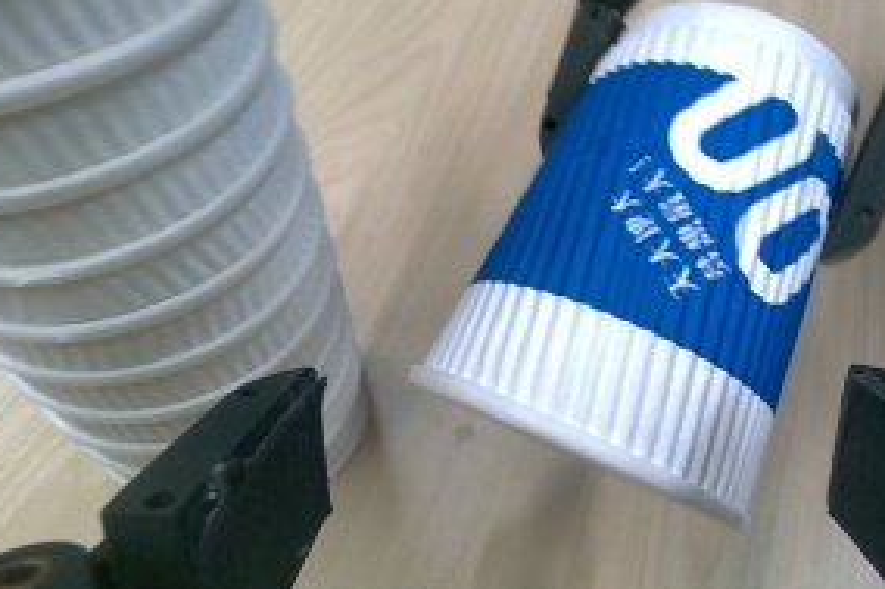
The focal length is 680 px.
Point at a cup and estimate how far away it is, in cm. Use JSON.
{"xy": [621, 331], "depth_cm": 11.2}
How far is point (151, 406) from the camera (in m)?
0.142
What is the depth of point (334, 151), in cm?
29.2
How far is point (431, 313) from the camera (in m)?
0.243
